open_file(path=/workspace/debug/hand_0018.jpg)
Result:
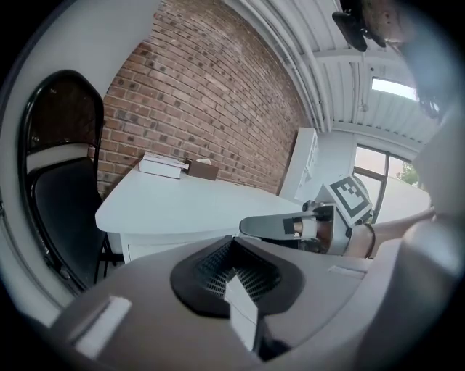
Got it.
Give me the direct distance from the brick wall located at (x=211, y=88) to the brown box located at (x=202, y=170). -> 0.617 metres.
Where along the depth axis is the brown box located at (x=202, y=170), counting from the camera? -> 0.671 metres.
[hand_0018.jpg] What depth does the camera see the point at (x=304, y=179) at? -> 1.701 metres.
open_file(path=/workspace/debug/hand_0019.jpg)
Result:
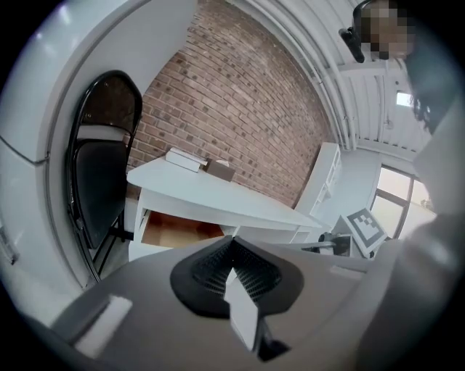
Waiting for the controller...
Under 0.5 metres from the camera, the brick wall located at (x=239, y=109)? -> No.
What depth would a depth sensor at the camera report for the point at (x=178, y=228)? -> 0.445 metres.
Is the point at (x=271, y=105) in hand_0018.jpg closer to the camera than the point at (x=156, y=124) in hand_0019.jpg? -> No.
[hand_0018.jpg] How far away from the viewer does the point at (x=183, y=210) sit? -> 0.222 metres.
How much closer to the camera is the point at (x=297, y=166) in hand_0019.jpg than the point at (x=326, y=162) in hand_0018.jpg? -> 0.805 metres.
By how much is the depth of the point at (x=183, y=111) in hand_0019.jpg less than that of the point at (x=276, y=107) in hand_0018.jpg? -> 0.524 metres.
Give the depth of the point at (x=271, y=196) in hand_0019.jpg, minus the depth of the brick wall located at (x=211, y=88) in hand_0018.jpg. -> 0.679 metres.
